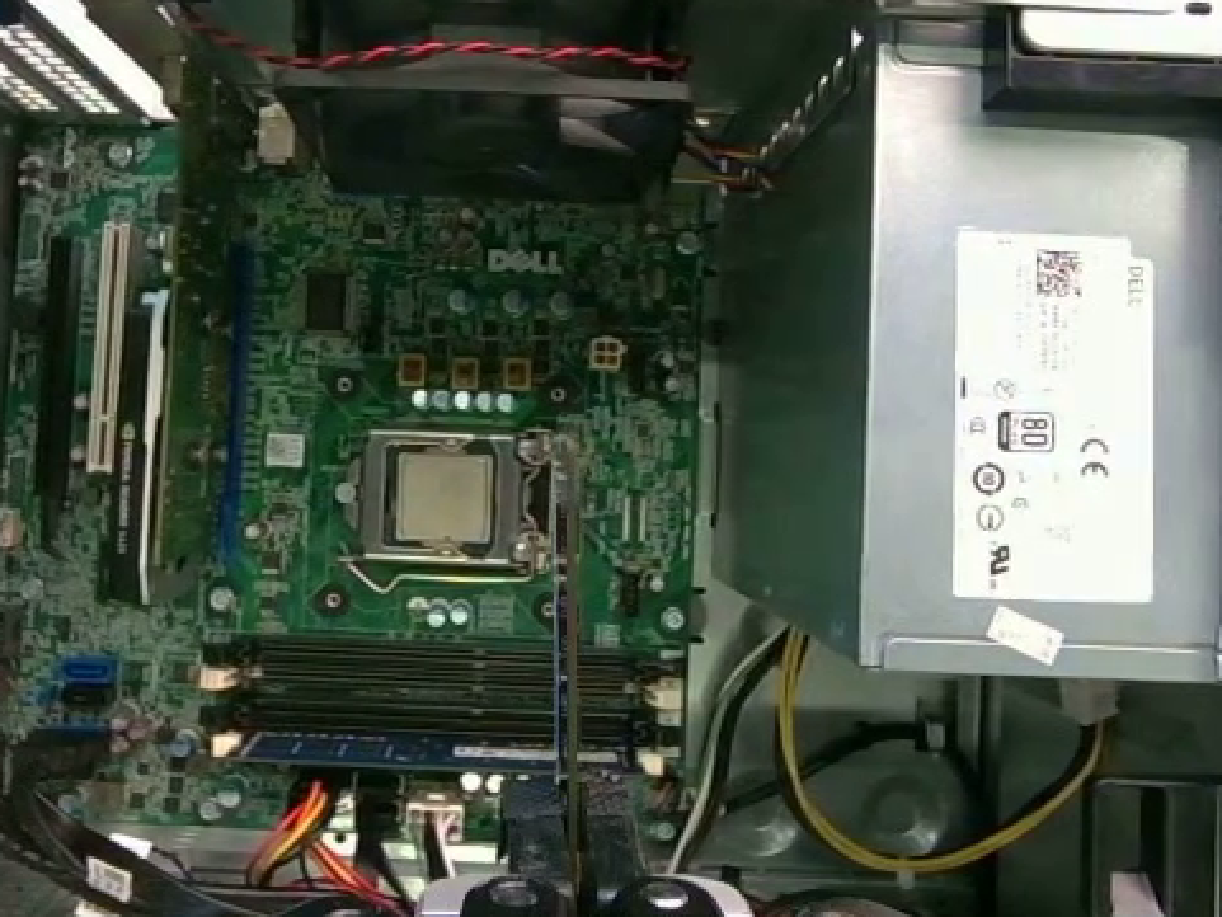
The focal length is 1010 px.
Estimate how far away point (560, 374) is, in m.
0.354
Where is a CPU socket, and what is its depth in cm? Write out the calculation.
Pixel: (440, 494)
Edge pixels: (362, 493), (527, 502)
Apparent span = sqrt((527 - 362)^2 + (502 - 493)^2) = 165 px
Actual span ≈ 5.7 cm
Distance from the camera = focal length * actual span / apparent span = 1010 * 5.7 / 165 = 34.9 cm
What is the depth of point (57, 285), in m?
0.350
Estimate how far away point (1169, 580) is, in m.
0.211
